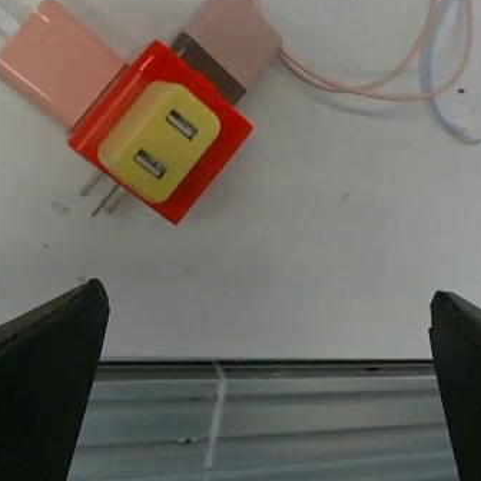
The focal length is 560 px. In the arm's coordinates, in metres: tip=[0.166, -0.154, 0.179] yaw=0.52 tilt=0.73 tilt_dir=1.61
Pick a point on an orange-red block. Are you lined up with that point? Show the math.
Orange-red block: pixel (159, 129)
Going straight down, the gripper lands at: (180, 215)
Error right in the image ≈ -0.015 m
Error up in the image ≈ 0.041 m
Image right, in the arm's axes = (cos(yaw), sin(yaw)) = (cos(0.52), sin(0.52)) = (0.868, 0.497)
Image up, in the arm's axes = (-sin(yaw), cos(yaw)) = (-0.497, 0.868)
Move = error right × image right + error up × image up = -0.015 × (0.868, 0.497) + 0.041 × (-0.497, 0.868) = (-0.033, 0.028) m
Target = tip + move = (0.166, -0.154) + (-0.033, 0.028) = (0.133, -0.126) m
Distance to move = √((-0.033)² + 0.028²) = 0.043 m
Lined up (within 0.02 m)? 0.043 ≥ 0.02, so no
